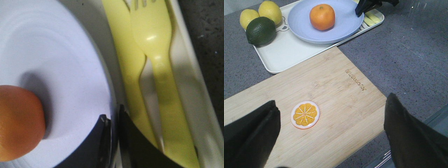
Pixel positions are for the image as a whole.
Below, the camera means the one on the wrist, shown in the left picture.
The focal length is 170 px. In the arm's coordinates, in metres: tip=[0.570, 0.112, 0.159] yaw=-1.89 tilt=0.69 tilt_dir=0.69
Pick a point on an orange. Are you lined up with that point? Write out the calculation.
Orange: pixel (17, 123)
Spot straight below the gripper: (115, 127)
Error right in the image ≈ -0.081 m
Error up in the image ≈ -0.003 m
Image right, in the arm's axes = (cos(yaw), sin(yaw)) = (cos(-1.89), sin(-1.89)) = (-0.314, -0.949)
Image up, in the arm's axes = (-sin(yaw), cos(yaw)) = (0.949, -0.314)
Move = error right × image right + error up × image up = -0.081 × (-0.314, -0.949) + (-0.003) × (0.949, -0.314) = (0.023, 0.078) m
Target = tip + move = (0.570, 0.112) + (0.023, 0.078) = (0.593, 0.190) m
Distance to move = √(0.023² + 0.078²) = 0.081 m
Lined up (within 0.02 m)? 0.081 ≥ 0.02, so no
